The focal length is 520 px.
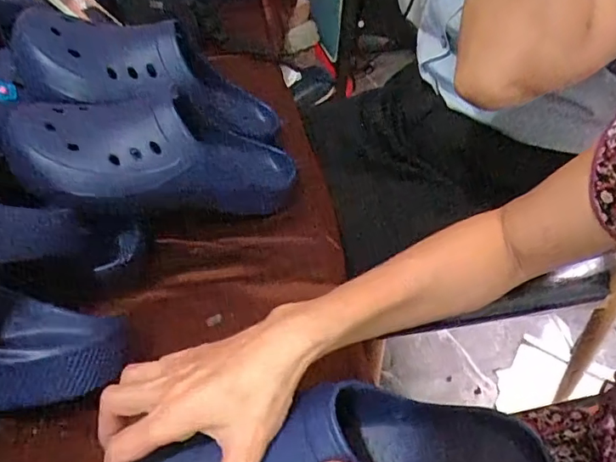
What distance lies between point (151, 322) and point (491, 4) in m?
0.41

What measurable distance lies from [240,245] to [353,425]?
0.26m

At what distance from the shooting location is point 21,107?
1.757ft

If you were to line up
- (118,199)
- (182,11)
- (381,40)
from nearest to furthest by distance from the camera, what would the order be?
(118,199), (182,11), (381,40)

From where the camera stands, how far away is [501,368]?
3.897 feet

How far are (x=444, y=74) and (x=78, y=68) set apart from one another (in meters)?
0.45

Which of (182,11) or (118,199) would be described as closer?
(118,199)

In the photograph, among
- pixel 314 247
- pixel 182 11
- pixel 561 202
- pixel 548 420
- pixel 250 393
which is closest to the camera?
pixel 250 393

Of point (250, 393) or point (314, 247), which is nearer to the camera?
point (250, 393)

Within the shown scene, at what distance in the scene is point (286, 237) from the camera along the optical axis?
0.59 meters

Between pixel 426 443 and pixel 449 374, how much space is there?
0.84 meters

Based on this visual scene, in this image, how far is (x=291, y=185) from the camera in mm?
632

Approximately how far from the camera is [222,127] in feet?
2.00

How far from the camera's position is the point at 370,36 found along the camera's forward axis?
203.3 centimetres

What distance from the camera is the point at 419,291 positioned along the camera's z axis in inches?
14.68

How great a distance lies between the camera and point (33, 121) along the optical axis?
517mm

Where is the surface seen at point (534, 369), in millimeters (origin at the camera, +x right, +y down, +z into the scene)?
(519, 319, 1181)

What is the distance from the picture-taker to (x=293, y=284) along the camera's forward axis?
531 mm

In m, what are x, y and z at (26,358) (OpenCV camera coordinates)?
(-0.204, 0.093, 0.387)

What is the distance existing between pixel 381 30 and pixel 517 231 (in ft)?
6.03

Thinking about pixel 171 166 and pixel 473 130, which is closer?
pixel 171 166

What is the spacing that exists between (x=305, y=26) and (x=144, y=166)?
2.528 feet

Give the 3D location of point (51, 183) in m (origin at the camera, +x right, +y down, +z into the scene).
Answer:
(-0.245, -0.046, 0.507)
